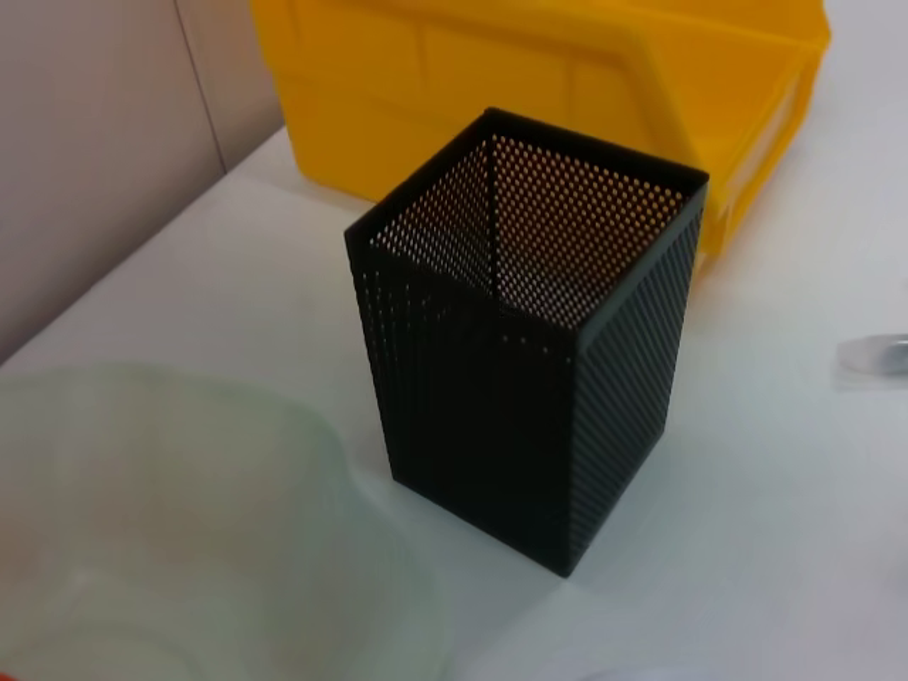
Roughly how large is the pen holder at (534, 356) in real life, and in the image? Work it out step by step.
Physical size ≈ 12.9 cm
Opposite edges: (450, 511), (564, 130)
Size in the image = sqrt((564 - 450)^2 + (511 - 130)^2) = 398 px
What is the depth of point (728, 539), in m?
0.278
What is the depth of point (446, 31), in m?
0.313
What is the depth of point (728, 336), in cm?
34.0
